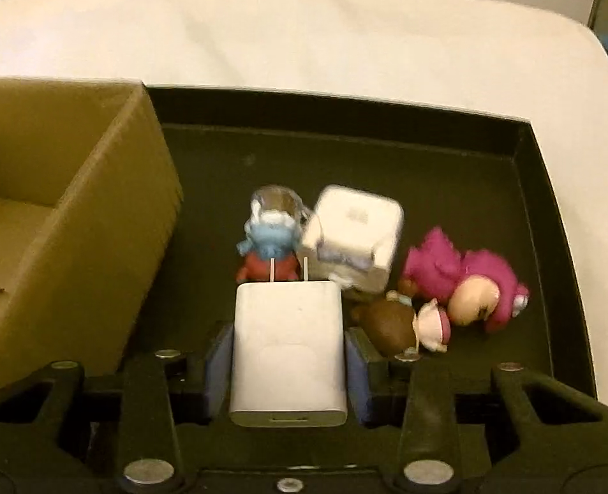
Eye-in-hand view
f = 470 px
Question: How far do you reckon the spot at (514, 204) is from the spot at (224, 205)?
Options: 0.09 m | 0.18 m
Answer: 0.18 m

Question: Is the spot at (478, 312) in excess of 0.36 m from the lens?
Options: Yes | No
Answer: No

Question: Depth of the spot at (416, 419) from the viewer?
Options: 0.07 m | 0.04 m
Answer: 0.07 m

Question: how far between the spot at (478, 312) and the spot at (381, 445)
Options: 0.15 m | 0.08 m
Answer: 0.08 m

